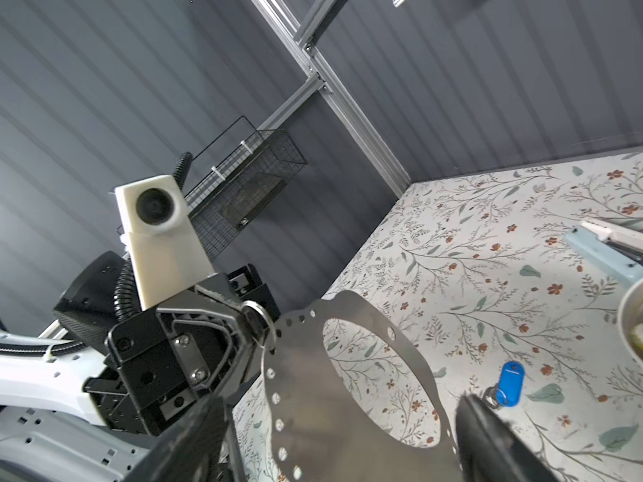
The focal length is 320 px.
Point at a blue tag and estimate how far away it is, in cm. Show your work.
Position in the image: (507, 395)
Edges: (505, 406), (515, 362)
Size in pixels = sqrt((515 - 505)^2 + (406 - 362)^2) = 45 px
Real size: about 4.7 cm
Distance from the camera = focal length * real size / size in pixels = 320 * 4.7 / 45 = 33.4 cm
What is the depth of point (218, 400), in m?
0.091
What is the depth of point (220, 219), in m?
0.740
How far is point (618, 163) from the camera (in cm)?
45.8
